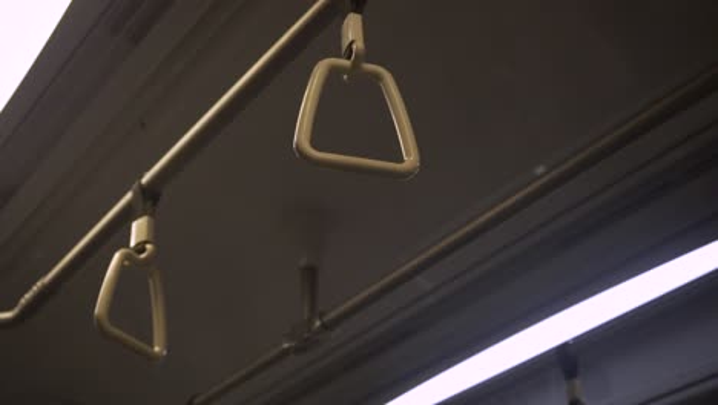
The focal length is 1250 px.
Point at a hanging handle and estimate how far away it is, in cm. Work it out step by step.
Pixel: (138, 263)
Edges: (135, 352), (140, 183)
Apparent size = √((140 − 135)² + (352 − 183)²) = 169 px
True size ≈ 20.8 cm
Depth = focal length × true size ÷ apparent size = 1250 × 20.8 ÷ 169 = 153.8 cm
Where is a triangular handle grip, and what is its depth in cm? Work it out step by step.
Pixel: (347, 160)
Edges: (307, 85), (418, 167)
Apparent size = √((418 − 307)² + (167 − 85)²) = 138 px
True size ≈ 14.2 cm
Depth = focal length × true size ÷ apparent size = 1250 × 14.2 ÷ 138 = 128.6 cm
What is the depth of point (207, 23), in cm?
183.9
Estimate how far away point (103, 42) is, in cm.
185.3
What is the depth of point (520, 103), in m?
1.973
